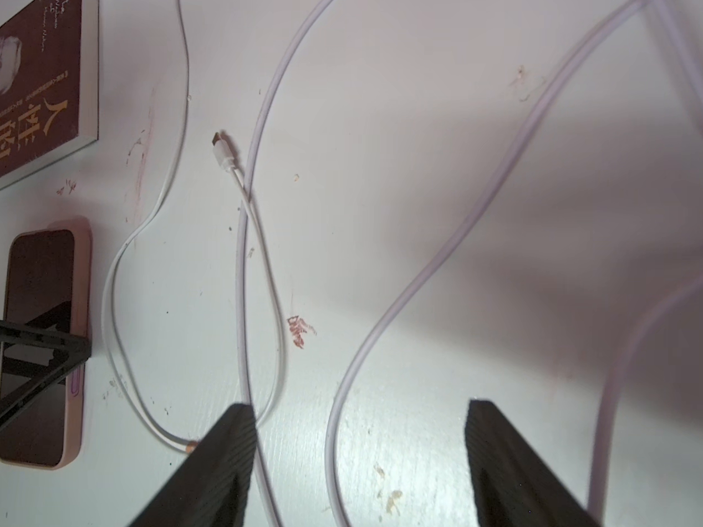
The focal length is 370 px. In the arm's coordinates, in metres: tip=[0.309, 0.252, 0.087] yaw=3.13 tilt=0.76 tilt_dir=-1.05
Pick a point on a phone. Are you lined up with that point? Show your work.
Phone: at (49, 259)
Spot straight below the gripper: (434, 368)
Gap right in the image ≈ -0.284 m
Gap up in the image ≈ 0.049 m
Image right, in the arm's axes = (cos(yaw), sin(yaw)) = (cos(3.13), sin(3.13)) = (-1.000, 0.012)
Image up, in the arm's axes = (-sin(yaw), cos(yaw)) = (-0.012, -1.000)
Move = gap right × image right + gap up × image up = -0.284 × (-1.000, 0.012) + 0.049 × (-0.012, -1.000) = (0.283, -0.052) m
Target = tip + move = (0.309, 0.252) + (0.283, -0.052) = (0.592, 0.200) m
Length of the move = √(0.283² + (-0.052)²) = 0.288 m
Lined up (within 0.02 m)? 0.288 ≥ 0.02, so no
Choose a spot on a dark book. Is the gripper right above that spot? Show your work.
Dark book: at (27, 86)
Spot straight below the gripper: (434, 368)
Gap right in the image ≈ -0.339 m
Gap up in the image ≈ 0.186 m
Image right, in the arm's axes = (cos(yaw), sin(yaw)) = (cos(3.13), sin(3.13)) = (-1.000, 0.012)
Image up, in the arm's axes = (-sin(yaw), cos(yaw)) = (-0.012, -1.000)
Move = gap right × image right + gap up × image up = -0.339 × (-1.000, 0.012) + 0.186 × (-0.012, -1.000) = (0.337, -0.190) m
Target = tip + move = (0.309, 0.252) + (0.337, -0.190) = (0.646, 0.062) m
Length of the move = √(0.337² + (-0.190)²) = 0.387 m
Lined up (within 0.02 m)? 0.387 ≥ 0.02, so no
